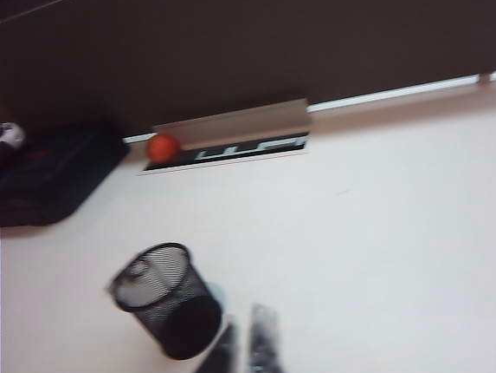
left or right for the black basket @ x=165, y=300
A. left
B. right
A
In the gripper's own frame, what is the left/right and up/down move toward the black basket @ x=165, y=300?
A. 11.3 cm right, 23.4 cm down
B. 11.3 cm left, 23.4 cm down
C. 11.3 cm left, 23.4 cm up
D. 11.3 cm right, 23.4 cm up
B
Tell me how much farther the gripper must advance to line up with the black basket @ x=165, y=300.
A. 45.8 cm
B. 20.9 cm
B
